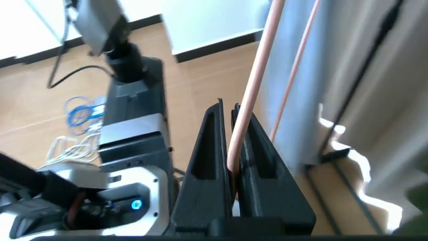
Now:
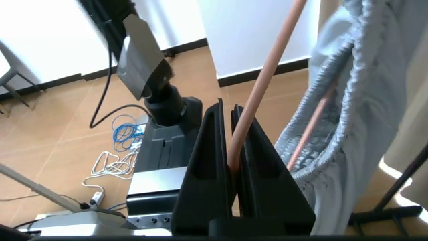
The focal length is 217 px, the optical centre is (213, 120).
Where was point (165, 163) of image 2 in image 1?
[132, 114]
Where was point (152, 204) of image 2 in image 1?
[124, 150]
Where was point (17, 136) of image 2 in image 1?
out of view
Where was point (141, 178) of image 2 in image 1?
[110, 129]
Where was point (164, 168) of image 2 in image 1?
[131, 118]
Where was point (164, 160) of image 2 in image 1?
[131, 112]
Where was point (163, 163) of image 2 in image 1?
[130, 114]
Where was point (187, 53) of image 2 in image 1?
[141, 30]
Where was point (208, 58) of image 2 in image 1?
[163, 35]
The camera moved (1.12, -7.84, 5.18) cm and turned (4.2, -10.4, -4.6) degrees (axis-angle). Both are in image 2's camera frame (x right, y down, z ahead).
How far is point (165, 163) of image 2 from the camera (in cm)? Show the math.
Match in image 1: (132, 114)
Lens distortion: small
With the camera's turn undone = (132, 114) rotated by (-4.2, 10.4, 4.6) degrees = (175, 125)
Shift in y = 125 − 163 = -38 px
Pixels from centre = 125 − 120 = 5 px
Depth = (focal length × move down − pixels from centre × move ahead) ÷ shift = (217 × (-7.84) − 5 × 5.18) ÷ (-38) = (-1701.28 − 25.9) ÷ (-38) = -1727.18 ÷ (-38) = 45.5 cm
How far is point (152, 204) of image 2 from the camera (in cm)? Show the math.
Match in image 1: (124, 150)
Lens distortion: small
With the camera's turn undone = (124, 150) rotated by (-4.2, 10.4, 4.6) degrees = (164, 159)
Shift in y = 159 − 204 = -45 px
Pixels from centre = 159 − 120 = 39 px
Depth = (focal length × move down − pixels from centre × move ahead) ÷ shift = (217 × (-7.84) − 39 × 5.18) ÷ (-45) = (-1701.28 − 202.02) ÷ (-45) = -1903.3 ÷ (-45) = 42.3 cm
